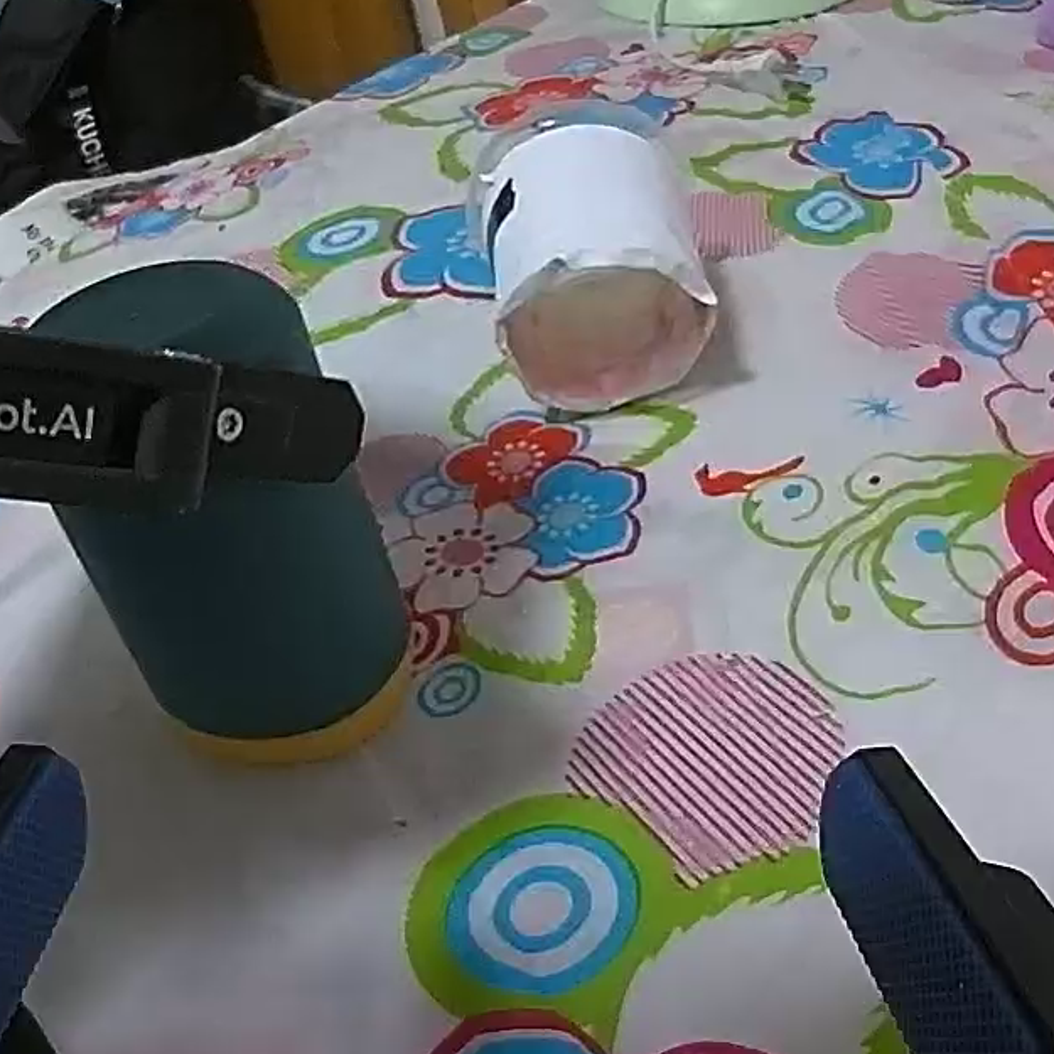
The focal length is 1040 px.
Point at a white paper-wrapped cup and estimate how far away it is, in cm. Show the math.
Location: (584, 215)
Edges: (496, 284), (690, 228)
Apparent size = sqrt((690 - 496)^2 + (284 - 228)^2) = 202 px
Physical size ≈ 5.8 cm
Depth = focal length * physical size / apparent size = 1040 * 5.8 / 202 = 29.9 cm
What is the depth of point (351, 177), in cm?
49.2
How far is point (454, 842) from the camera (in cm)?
21.5
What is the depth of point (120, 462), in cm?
12.8
